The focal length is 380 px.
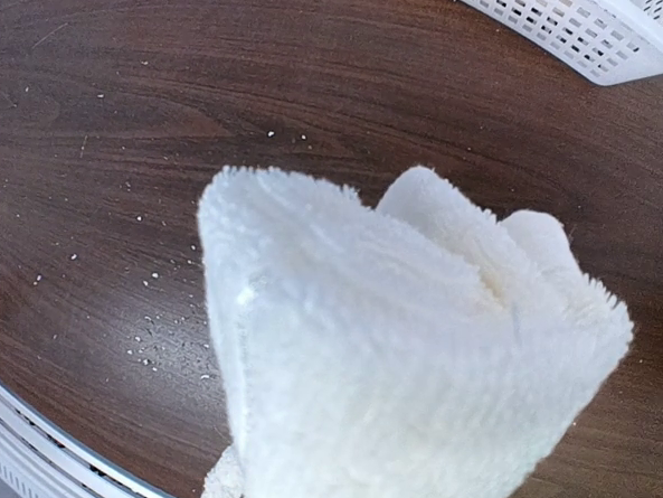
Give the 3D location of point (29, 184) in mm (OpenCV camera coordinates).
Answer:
(-271, -56, 262)

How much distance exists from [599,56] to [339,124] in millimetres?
167

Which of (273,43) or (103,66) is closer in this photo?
(273,43)

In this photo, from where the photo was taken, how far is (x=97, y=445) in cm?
24.2

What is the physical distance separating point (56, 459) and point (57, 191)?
0.243 m

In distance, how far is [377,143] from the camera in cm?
22.2

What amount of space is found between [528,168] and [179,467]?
312 mm

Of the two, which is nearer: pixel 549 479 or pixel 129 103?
pixel 549 479

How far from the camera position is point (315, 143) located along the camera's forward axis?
227 millimetres

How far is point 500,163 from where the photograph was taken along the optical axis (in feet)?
0.692

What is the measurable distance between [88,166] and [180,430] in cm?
21.1

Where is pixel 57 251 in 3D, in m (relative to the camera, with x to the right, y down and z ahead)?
(-0.223, 0.003, 0.253)

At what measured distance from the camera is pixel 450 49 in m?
0.217

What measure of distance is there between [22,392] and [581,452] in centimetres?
46.2

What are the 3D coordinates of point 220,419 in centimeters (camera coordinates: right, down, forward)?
(-7.3, 11.3, 22.7)

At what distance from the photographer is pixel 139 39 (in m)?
0.252

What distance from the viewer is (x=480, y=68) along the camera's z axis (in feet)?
0.703

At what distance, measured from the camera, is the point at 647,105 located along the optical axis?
19.5 cm

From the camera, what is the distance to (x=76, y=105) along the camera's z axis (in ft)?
0.845

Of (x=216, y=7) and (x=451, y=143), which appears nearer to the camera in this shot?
(x=451, y=143)

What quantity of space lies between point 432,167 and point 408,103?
43 millimetres
